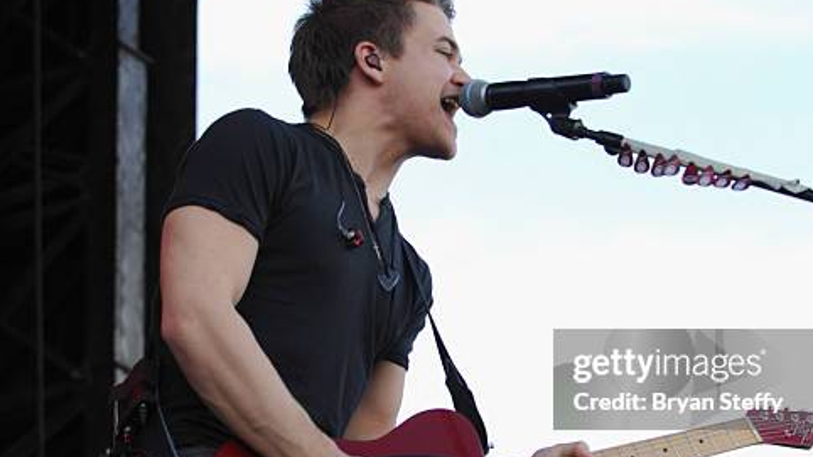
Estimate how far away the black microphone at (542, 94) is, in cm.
563.9
